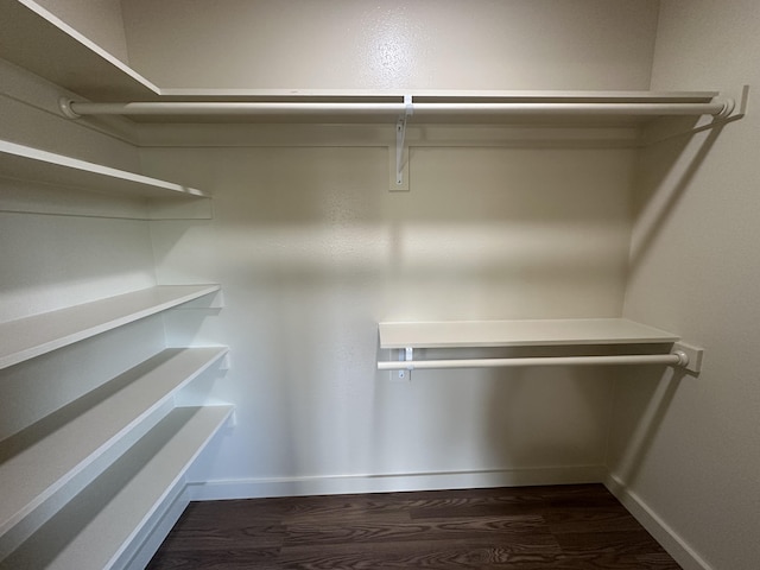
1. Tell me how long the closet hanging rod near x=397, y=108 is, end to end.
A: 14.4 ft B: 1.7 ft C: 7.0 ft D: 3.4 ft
C
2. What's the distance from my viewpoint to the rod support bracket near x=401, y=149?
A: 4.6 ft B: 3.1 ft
A
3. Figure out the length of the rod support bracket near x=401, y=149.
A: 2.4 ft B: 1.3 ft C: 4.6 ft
B
